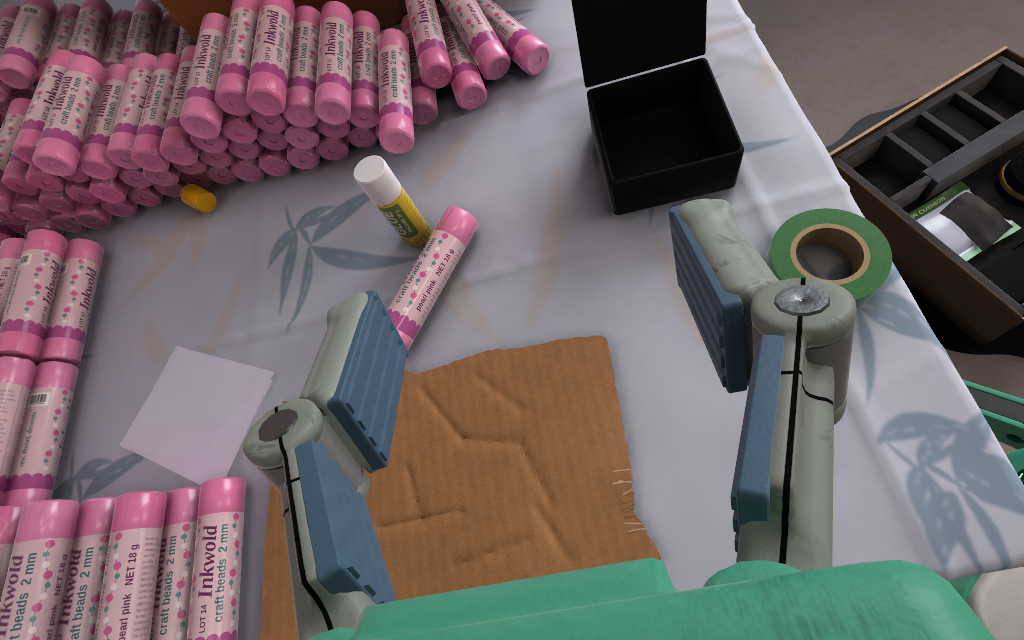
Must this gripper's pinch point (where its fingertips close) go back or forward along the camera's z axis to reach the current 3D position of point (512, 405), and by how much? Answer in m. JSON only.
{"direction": "forward", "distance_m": 0.194}

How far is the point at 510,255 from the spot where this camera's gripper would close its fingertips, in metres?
0.247

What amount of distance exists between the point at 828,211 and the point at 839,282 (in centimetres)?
4.8

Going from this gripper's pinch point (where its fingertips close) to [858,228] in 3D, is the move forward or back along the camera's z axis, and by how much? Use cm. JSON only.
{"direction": "forward", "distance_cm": 17.1}

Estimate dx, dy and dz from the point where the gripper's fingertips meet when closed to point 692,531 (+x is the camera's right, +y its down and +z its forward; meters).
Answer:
(0.092, 0.117, 0.147)

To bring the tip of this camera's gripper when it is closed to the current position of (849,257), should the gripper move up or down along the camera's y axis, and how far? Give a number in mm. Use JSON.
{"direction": "up", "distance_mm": 34}

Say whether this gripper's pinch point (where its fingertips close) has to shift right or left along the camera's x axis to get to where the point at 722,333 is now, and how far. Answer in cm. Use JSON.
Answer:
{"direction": "right", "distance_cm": 3.4}

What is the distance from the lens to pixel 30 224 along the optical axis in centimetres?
47.6

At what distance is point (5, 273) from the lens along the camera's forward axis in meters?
0.424

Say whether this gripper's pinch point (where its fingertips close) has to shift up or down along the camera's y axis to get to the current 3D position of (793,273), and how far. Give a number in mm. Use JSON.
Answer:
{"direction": "up", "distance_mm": 23}

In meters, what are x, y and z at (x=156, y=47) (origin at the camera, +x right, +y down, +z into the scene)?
(-0.376, -0.288, 0.543)

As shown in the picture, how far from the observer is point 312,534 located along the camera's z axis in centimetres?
7.5

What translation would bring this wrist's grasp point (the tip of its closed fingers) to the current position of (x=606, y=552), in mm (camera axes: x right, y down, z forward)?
(47, 129, 149)

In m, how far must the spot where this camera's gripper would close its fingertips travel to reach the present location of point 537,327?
0.216

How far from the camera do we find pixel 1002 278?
0.837m

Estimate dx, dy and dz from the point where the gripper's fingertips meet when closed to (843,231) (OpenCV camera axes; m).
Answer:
(0.190, -0.048, 0.173)

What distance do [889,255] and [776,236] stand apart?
0.192ft

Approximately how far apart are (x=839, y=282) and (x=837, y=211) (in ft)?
0.156

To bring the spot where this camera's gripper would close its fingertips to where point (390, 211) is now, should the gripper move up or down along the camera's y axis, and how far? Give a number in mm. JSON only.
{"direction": "up", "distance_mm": 70}

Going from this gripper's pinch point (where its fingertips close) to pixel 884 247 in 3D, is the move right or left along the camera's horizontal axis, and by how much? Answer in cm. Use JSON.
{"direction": "right", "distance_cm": 20.7}
